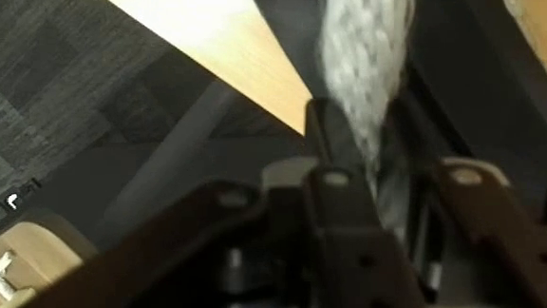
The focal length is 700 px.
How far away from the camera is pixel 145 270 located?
99 millimetres

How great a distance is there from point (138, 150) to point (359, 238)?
6.059ft

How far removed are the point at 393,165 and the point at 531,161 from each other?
0.242ft

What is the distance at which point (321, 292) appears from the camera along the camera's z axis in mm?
95

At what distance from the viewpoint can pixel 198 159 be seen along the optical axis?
1.629 m

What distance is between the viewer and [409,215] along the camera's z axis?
0.461 ft

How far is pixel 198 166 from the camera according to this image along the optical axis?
5.257ft

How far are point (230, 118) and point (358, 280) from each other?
1574 mm

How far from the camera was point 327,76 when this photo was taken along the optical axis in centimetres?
16.3

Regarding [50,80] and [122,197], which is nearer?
[122,197]

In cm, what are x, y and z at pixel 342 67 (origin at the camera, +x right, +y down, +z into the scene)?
(1.5, -2.0, 15.8)

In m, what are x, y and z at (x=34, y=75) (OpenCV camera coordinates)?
(-0.672, -0.221, 1.926)

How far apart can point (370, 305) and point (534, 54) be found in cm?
13.4

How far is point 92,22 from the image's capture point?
1.690 metres

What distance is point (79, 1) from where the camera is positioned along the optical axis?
1.666 metres

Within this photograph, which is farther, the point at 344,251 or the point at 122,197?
the point at 122,197

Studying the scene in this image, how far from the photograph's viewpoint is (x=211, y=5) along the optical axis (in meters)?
0.321

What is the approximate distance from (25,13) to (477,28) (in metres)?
1.773

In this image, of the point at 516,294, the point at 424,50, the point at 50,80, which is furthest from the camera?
the point at 50,80

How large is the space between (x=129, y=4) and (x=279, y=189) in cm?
23.5

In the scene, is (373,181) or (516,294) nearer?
(516,294)

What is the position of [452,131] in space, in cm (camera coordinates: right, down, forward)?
(5.2, -0.7, 20.7)

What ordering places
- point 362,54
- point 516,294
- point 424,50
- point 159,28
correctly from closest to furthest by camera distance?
1. point 516,294
2. point 362,54
3. point 424,50
4. point 159,28
